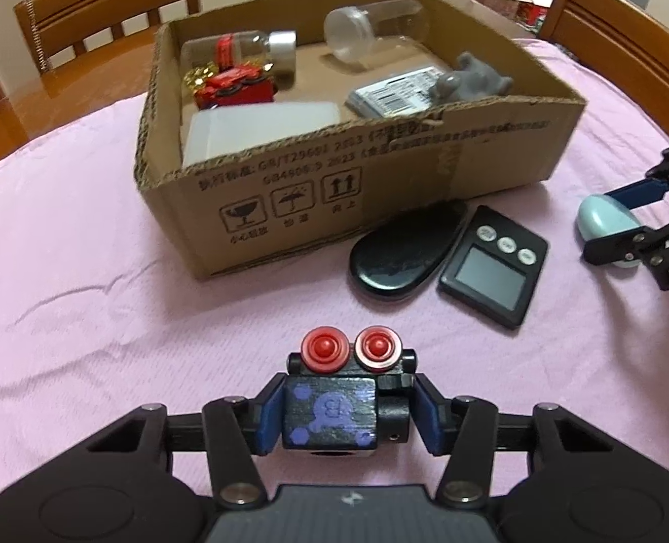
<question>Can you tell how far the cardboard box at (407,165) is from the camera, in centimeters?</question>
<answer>Estimated at 17.7 centimeters.</answer>
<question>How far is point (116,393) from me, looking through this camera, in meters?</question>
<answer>About 0.163 meters.</answer>
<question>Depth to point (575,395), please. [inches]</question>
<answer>I'd estimate 6.3 inches.</answer>
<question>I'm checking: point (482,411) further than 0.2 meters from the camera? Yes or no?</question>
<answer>No.</answer>
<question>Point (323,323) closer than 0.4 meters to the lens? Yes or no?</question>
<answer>Yes.</answer>
